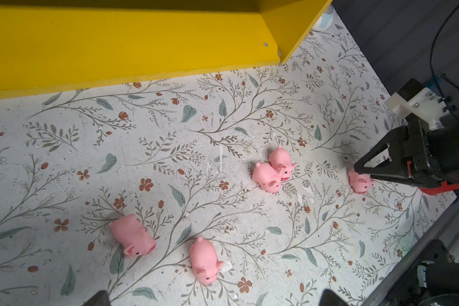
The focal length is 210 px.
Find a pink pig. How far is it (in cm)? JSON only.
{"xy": [129, 231], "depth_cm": 21.1}
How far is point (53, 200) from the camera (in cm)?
22.2
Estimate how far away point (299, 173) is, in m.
0.353
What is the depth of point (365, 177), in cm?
37.4
